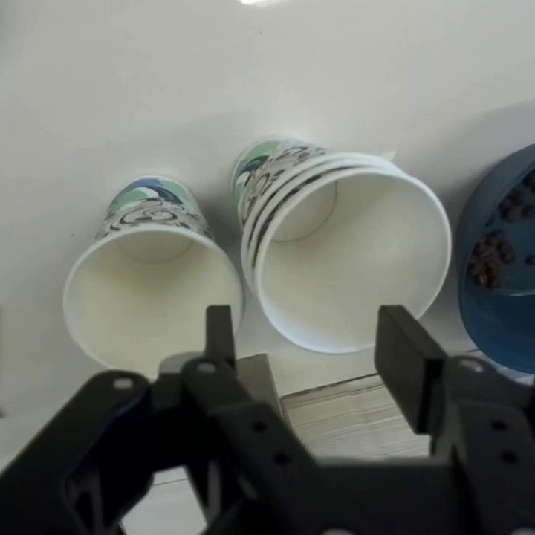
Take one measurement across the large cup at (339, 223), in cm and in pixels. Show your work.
Actual size ≈ 9.2 cm
Opposite edges: (313, 350), (354, 154)
Size in pixels = √((354 − 313)² + (350 − 154)²) = 200 px
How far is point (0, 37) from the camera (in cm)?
30.8
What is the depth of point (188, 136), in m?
0.343
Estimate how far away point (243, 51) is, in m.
0.322
